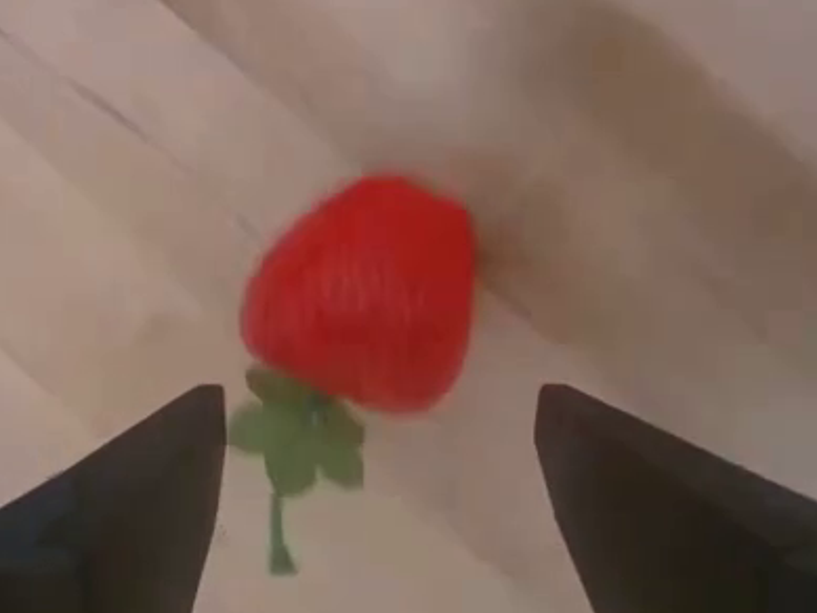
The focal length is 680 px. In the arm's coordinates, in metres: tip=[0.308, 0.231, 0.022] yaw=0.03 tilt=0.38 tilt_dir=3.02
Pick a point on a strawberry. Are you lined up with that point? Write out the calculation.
Strawberry: pixel (360, 294)
Where the gripper would land: (398, 396)
Error right in the image ≈ -0.006 m
Error up in the image ≈ 0.017 m
Image right, in the arm's axes = (cos(yaw), sin(yaw)) = (cos(0.03), sin(0.03)) = (1.000, 0.030)
Image up, in the arm's axes = (-sin(yaw), cos(yaw)) = (-0.030, 1.000)
Move = error right · image right + error up · image up = -0.006 · (1.000, 0.030) + 0.017 · (-0.030, 1.000) = (-0.007, 0.017) m
Goal = tip + move = (0.308, 0.231) + (-0.007, 0.017) = (0.301, 0.248) m
Length of the move = √((-0.007)² + 0.017²) = 0.018 m
Lined up (within 0.02 m)? 0.018 < 0.02, so yes
